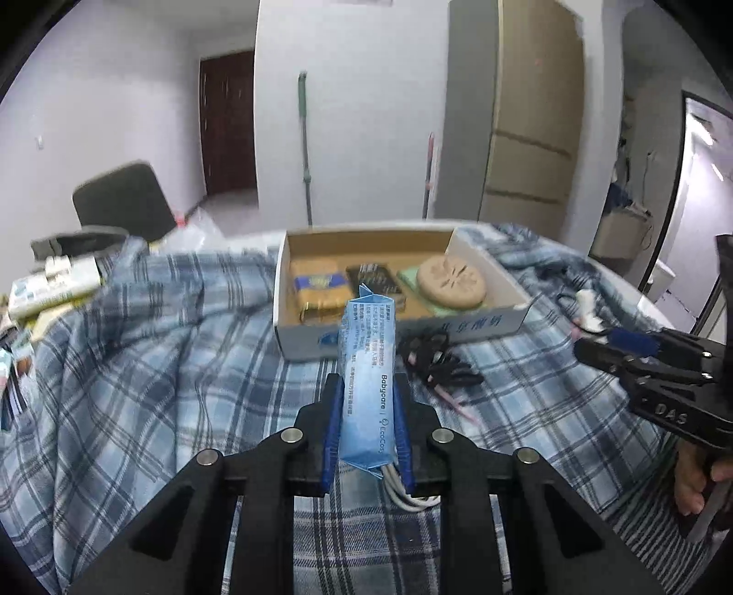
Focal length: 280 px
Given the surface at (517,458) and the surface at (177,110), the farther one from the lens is the surface at (177,110).
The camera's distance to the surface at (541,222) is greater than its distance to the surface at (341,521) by ninety-seven centimetres.
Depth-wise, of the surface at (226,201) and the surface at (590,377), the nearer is the surface at (590,377).
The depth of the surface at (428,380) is twenty-one centimetres.
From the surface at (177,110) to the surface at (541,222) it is three hundred sixty-five centimetres.
